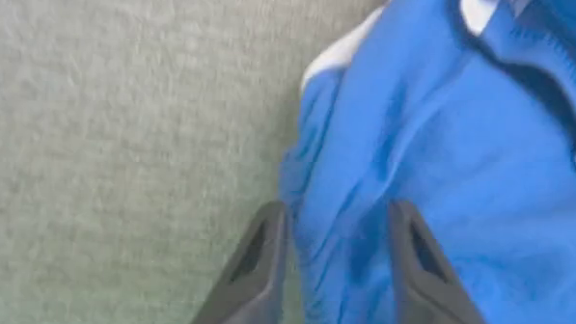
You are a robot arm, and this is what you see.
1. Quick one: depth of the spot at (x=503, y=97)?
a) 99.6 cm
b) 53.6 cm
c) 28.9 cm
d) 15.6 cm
d
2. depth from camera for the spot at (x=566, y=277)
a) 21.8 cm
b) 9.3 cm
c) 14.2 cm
c
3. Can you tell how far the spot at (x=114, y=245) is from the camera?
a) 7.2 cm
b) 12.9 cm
b
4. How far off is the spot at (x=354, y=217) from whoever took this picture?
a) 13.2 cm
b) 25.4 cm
a
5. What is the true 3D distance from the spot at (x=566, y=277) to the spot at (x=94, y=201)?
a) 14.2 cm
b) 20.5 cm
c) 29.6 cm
a
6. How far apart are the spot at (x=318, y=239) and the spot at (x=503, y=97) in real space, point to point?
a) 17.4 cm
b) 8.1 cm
b
